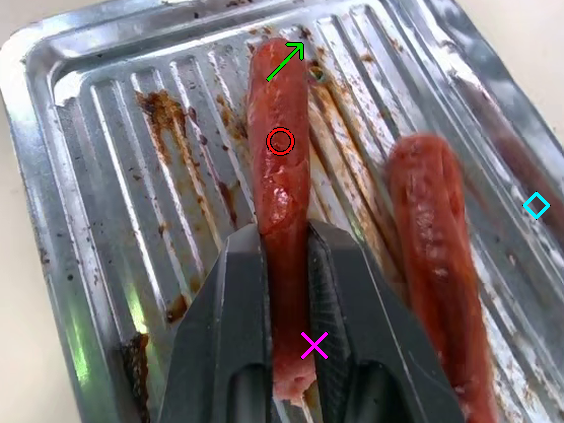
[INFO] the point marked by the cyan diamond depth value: 0.13 m
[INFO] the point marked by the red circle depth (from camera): 0.10 m
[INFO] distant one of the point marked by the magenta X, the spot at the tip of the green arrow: the spot at the tip of the green arrow
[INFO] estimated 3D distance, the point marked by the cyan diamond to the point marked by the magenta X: 0.09 m
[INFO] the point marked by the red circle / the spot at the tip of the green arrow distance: 0.06 m
